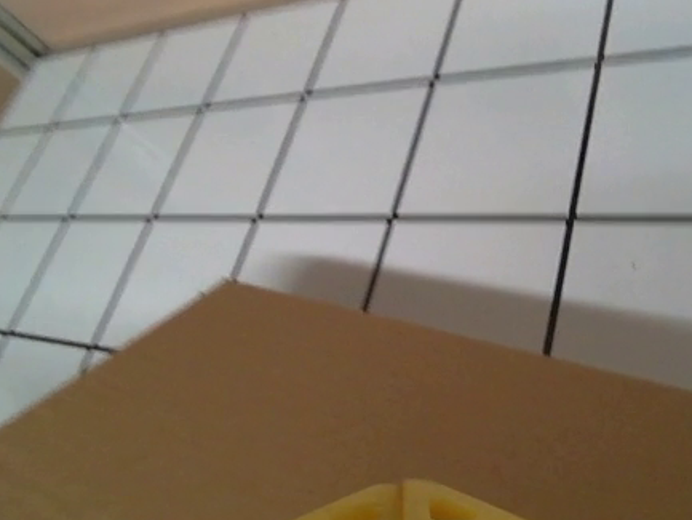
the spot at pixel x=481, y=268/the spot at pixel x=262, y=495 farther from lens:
the spot at pixel x=481, y=268
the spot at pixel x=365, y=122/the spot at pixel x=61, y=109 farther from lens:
the spot at pixel x=61, y=109
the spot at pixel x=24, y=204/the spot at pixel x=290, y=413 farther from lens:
the spot at pixel x=24, y=204
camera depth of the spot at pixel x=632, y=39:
33.3 cm
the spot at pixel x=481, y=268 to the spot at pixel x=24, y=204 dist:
43.4 cm
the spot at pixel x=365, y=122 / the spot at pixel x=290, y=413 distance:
23.1 cm
